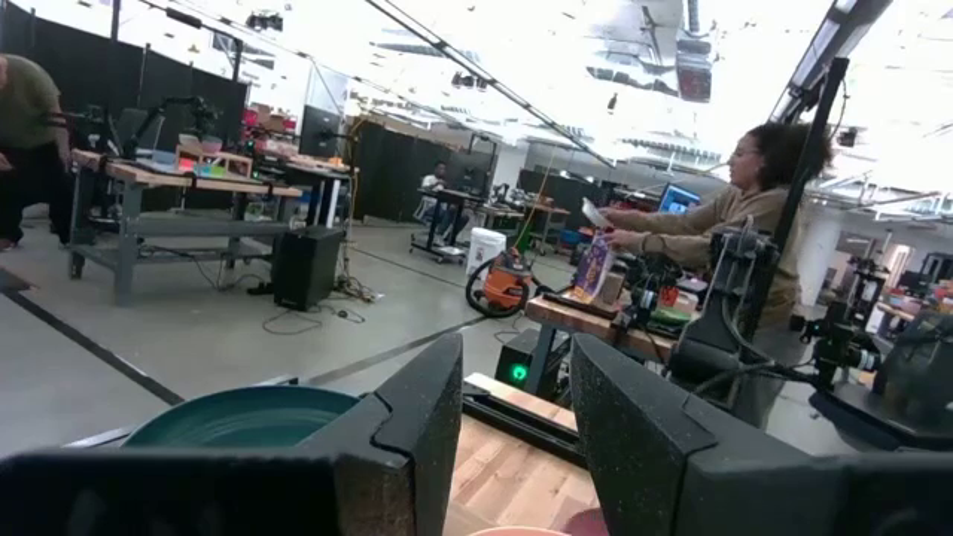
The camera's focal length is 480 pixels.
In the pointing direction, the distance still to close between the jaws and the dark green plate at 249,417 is 8 in.
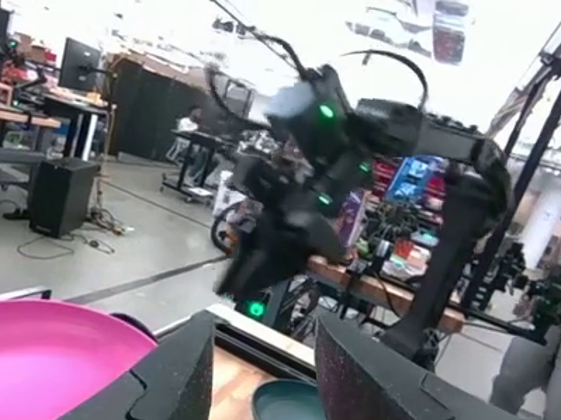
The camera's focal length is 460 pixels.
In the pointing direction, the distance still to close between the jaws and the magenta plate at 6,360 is 8 in.
